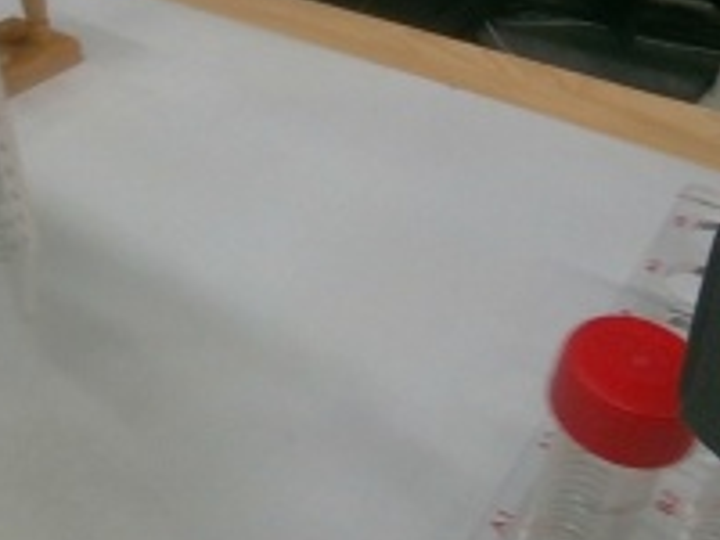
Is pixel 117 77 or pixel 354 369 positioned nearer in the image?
pixel 354 369

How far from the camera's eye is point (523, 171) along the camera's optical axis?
0.388 metres

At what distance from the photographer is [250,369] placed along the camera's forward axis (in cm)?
28.2

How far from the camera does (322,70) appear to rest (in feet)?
1.503

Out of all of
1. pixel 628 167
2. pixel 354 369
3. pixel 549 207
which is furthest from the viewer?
pixel 628 167

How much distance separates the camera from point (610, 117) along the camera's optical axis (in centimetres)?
47.1

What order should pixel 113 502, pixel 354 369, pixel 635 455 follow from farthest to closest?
pixel 354 369, pixel 113 502, pixel 635 455

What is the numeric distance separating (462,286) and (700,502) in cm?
16.1

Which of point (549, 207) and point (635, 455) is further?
point (549, 207)

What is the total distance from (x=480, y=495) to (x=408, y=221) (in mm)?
135

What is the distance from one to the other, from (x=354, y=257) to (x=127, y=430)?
0.121 meters

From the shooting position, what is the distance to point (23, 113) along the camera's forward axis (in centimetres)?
41.0

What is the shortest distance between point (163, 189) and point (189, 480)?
0.527 feet

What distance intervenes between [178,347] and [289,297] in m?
0.050

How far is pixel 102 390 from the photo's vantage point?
270 millimetres

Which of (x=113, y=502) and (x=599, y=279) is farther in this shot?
(x=599, y=279)

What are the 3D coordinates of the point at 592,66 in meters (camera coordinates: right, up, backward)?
(0.507, 0.457, -1.829)

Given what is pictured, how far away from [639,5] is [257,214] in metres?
1.458

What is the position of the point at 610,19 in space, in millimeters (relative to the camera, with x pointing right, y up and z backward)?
(512, 525, -1709)

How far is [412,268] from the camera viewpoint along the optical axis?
329mm

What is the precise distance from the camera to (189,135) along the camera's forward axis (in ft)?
1.312

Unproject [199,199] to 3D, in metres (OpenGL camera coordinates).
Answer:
(-0.075, 0.032, -0.357)

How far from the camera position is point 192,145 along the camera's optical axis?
1.286 feet
